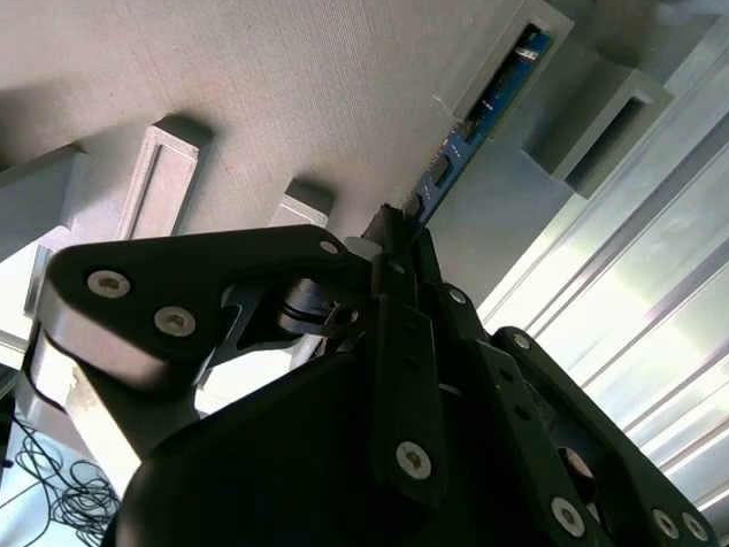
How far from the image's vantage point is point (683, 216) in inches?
6.72

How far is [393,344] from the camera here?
3.51 inches

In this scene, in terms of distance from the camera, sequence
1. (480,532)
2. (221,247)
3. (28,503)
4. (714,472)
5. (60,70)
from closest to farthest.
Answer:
(480,532) → (221,247) → (60,70) → (714,472) → (28,503)

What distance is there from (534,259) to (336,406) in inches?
5.15

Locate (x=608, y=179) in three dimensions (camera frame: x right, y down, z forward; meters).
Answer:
(0.089, -0.034, 0.165)

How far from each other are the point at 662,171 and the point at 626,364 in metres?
0.092

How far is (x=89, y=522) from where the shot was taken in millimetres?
1547

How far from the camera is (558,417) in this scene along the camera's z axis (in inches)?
4.06

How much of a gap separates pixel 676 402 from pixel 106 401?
247 millimetres

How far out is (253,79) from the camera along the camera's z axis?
0.475 ft

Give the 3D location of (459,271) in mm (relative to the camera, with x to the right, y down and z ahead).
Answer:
(37, -1, 180)

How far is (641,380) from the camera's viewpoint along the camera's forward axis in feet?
0.700

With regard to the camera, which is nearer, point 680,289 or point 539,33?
point 539,33

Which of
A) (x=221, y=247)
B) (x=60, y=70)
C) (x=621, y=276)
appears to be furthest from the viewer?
(x=621, y=276)

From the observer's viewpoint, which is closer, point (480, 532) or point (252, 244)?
point (480, 532)

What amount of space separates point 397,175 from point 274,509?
0.123 meters

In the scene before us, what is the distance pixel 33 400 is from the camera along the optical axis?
0.257 ft

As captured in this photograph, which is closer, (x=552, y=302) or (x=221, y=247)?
(x=221, y=247)

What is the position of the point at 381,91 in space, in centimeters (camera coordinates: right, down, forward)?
(0.5, -5.9, 14.6)

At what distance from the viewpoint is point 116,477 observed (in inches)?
2.60

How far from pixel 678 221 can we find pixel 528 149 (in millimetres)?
71

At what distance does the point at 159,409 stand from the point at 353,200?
0.357ft

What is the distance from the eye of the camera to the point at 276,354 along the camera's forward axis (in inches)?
8.33
